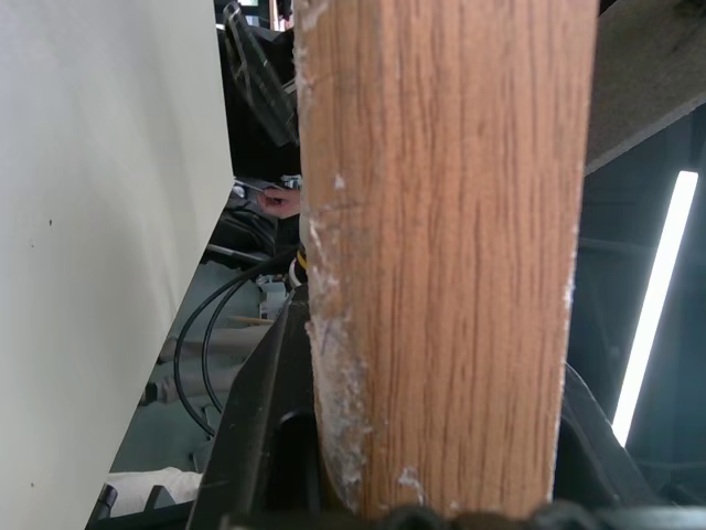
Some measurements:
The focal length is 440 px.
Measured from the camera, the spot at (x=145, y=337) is 30.8 cm away.
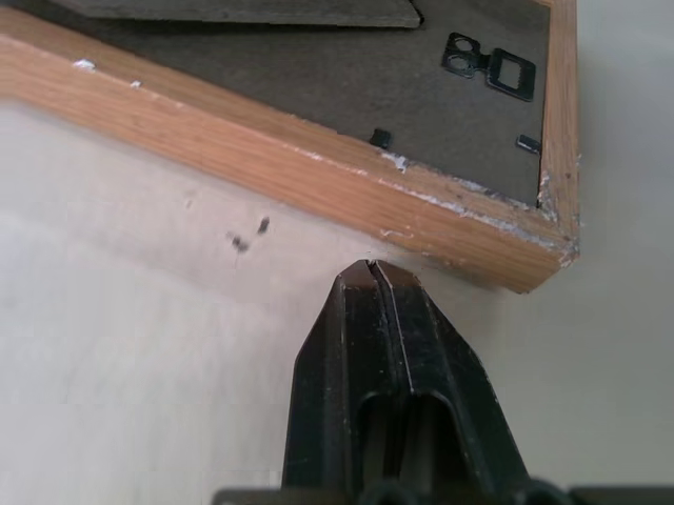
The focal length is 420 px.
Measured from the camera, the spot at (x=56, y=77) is 9.3 cm away.
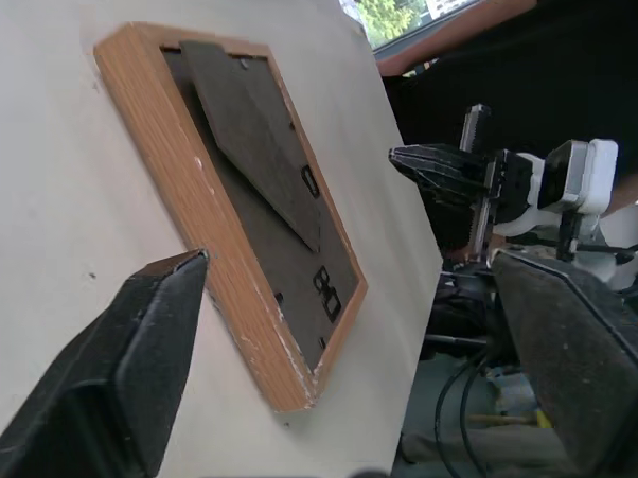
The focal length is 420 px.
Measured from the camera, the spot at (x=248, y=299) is 18.6 cm away.
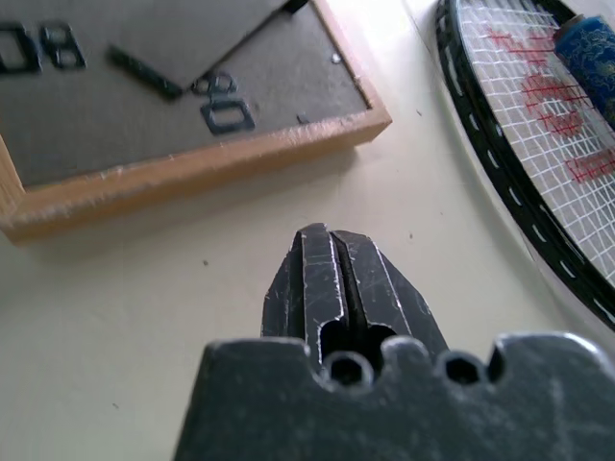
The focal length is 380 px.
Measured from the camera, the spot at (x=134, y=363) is 12.7 cm away.
